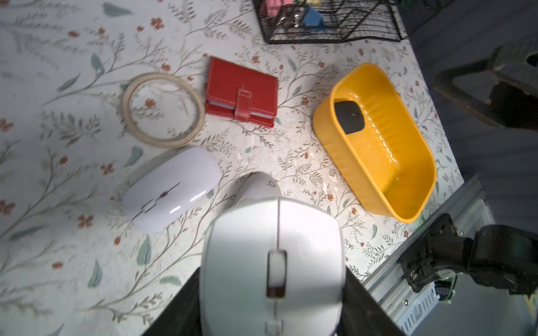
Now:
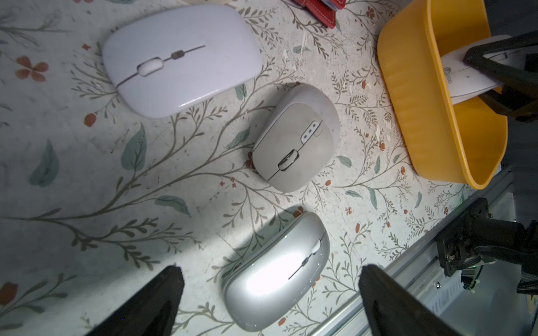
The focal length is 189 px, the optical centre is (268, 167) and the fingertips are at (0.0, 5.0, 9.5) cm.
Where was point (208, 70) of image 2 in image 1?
[183, 196]
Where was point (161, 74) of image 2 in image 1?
[155, 208]
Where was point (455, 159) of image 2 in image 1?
[382, 204]
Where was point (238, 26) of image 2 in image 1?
[201, 159]
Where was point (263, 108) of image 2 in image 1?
[227, 199]
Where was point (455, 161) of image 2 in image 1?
[383, 206]
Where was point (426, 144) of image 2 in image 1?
[363, 191]
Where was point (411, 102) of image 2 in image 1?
[344, 163]
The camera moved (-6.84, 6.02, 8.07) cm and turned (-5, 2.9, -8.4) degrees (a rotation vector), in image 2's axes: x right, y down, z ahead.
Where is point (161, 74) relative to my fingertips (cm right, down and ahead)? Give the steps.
Same point in image 1: (155, 208)
Lens distortion: small, but non-square pixels can throw off triangulation
Depth by eye ~ 12.0 cm
Right of the camera ~ -6.8 cm
Down from the camera ~ -5.5 cm
From the fingertips = (right, down, depth) - fingertips = (-6.8, -5.5, 12.0) - (0.0, 5.0, 9.5) = (-6.8, -10.5, 2.5) cm
If I closed now, would that point be between the fingertips? no
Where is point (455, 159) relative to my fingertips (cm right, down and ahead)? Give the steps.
Same point in image 1: (382, 204)
Lens distortion: small
Corrected for the turn = (382, 204) rotated by (5, -2.9, 8.4) degrees = (363, 201)
Shift in x = 363 - 455 = -92 px
Pixels from centre = 363 - 268 = 95 px
Depth = (focal length * move right - pixels from centre * move ahead) / shift = (189 * (-6.84) - 95 * 8.07) / (-92) = (-1292.76 - 766.65) / (-92) = -2059.41 / (-92) = 22.4 cm
Right of the camera = (x - centre x) * depth / focal length = (455 - 268) * 22.4 / 189 = 22.2 cm
Down from the camera = (y - centre y) * depth / focal length = (159 - 167) * 22.4 / 189 = -0.9 cm
From the fingertips = (right, down, depth) - fingertips = (22.2, -0.9, 22.4) - (0.0, 5.0, 9.5) = (22.2, -5.9, 12.9) cm
If I closed now, would that point be between the fingertips? no
